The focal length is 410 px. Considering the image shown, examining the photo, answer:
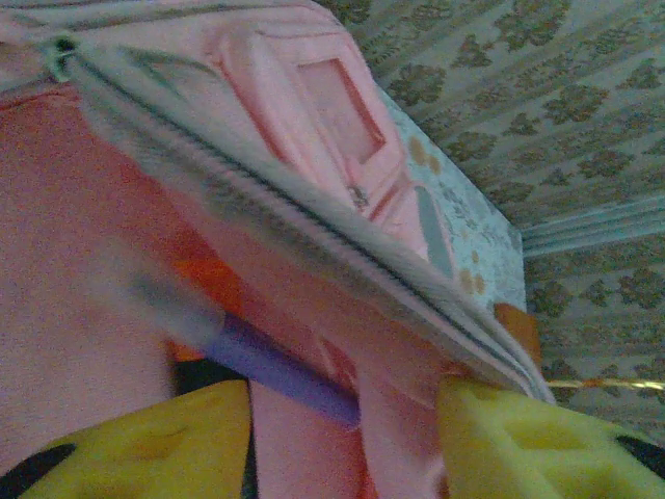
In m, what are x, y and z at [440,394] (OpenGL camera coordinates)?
(0.023, -0.032, -0.089)

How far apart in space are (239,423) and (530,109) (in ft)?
1.808

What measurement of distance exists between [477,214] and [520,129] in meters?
0.131

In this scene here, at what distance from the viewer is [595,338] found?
0.650 meters

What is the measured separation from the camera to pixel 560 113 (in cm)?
51.4

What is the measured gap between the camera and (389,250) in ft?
0.216

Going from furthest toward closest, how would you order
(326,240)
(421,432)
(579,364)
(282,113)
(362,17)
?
(579,364) > (362,17) > (282,113) > (421,432) > (326,240)

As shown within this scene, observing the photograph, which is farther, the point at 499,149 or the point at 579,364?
the point at 579,364

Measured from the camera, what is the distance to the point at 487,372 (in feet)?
0.260

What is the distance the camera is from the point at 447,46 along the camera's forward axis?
44.7 cm

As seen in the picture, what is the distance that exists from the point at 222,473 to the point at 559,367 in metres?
0.729

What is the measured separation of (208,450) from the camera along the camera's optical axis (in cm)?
6.7

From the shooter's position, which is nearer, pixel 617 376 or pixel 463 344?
pixel 463 344

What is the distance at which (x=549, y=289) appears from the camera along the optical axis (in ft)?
2.406

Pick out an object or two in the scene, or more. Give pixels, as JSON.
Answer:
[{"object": "purple pen", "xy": [281, 372]}]

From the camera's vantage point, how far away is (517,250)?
0.705 meters

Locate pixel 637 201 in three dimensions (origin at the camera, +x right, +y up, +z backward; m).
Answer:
(0.493, 0.080, -0.655)

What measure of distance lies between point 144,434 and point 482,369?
6.4 centimetres
